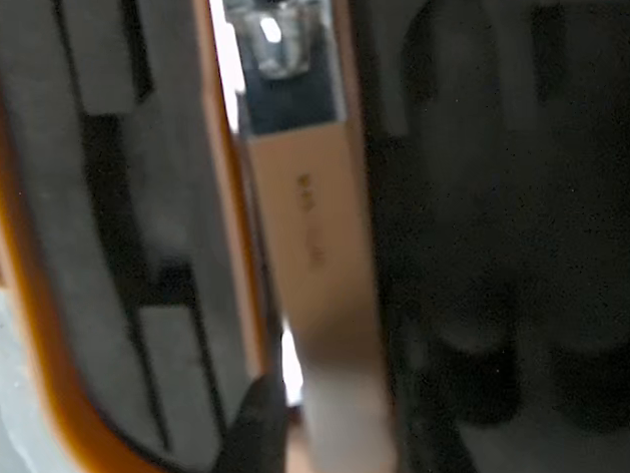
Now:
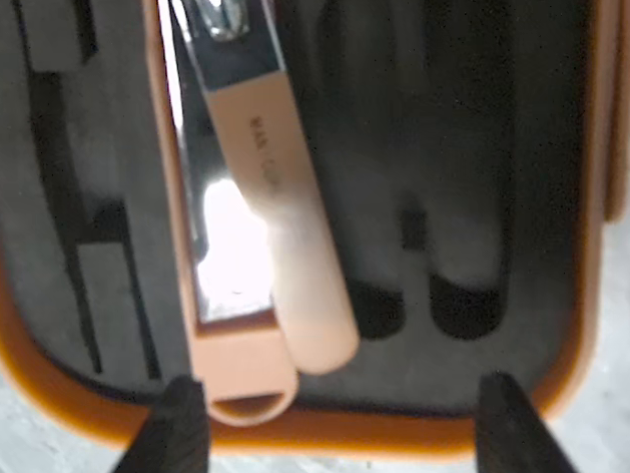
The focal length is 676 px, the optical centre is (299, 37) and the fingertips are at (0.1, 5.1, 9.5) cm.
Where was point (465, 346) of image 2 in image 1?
[598, 438]
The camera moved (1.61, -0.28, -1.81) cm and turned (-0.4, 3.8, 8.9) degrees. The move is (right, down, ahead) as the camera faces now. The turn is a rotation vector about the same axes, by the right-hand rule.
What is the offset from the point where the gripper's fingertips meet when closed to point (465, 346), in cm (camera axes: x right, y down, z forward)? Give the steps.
Match in image 1: (598, 438)
Lens distortion: small
With the camera's turn undone = (598, 438) rotated by (0.4, -3.8, -8.9) degrees = (600, 374)
Shift in x = 600 - 465 = 135 px
Pixels from centre = 600 - 299 = 301 px
Depth = (focal length * move right - pixels from centre * move ahead) / shift = (676 * 1.61 - 301 * (-1.81)) / 135 = (1088.36 - (-544.81)) / 135 = 1633.17 / 135 = 12.1 cm
Right of the camera: about 3.0 cm
Down from the camera: about 5.2 cm
From the fingertips = (right, down, depth) - fingertips = (3.0, 5.2, 12.1) - (0.1, 5.1, 9.5) = (2.9, 0.1, 2.6) cm
Would closing now pinch that exact spot? no
